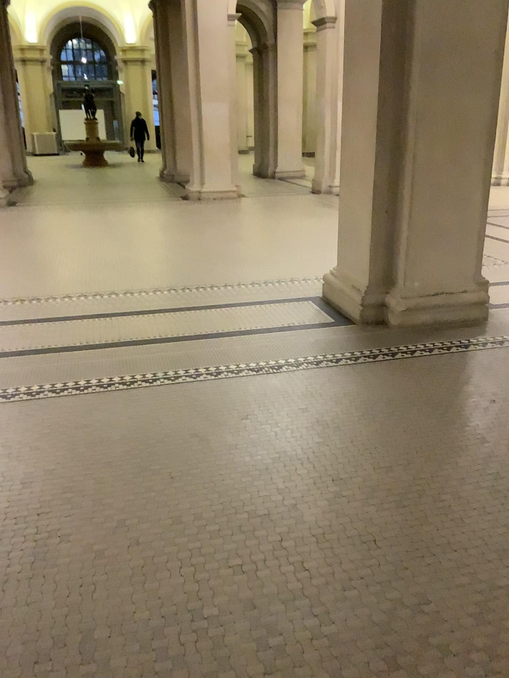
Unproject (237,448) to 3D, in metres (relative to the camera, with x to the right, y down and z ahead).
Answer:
(-0.07, 0.48, 2.74)

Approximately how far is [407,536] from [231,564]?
616 mm

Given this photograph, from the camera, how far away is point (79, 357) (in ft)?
12.6

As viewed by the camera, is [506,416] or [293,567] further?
[506,416]

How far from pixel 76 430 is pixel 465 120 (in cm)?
308

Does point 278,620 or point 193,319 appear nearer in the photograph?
point 278,620

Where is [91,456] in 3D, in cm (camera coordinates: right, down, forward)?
(-70, 51, 268)

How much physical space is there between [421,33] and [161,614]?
11.9ft

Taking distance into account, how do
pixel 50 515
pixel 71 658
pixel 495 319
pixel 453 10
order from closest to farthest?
pixel 71 658 < pixel 50 515 < pixel 453 10 < pixel 495 319

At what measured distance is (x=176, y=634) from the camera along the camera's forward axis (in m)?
1.74

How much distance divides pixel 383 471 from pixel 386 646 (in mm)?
911

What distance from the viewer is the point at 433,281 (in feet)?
14.3

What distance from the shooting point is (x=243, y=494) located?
2.40 metres

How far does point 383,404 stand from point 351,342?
0.93m

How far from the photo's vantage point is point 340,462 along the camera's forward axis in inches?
103

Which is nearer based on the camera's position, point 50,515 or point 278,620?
point 278,620

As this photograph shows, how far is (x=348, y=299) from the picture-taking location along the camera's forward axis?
4.53 metres

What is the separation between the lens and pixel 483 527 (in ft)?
7.13

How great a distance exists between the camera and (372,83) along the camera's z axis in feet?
13.5

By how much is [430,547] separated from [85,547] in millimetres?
1162

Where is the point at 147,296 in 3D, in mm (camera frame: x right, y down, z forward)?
(-853, -339, 4944)

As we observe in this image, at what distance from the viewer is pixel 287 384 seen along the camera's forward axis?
11.2 feet

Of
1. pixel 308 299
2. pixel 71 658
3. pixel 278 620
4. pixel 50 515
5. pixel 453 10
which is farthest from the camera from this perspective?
pixel 308 299
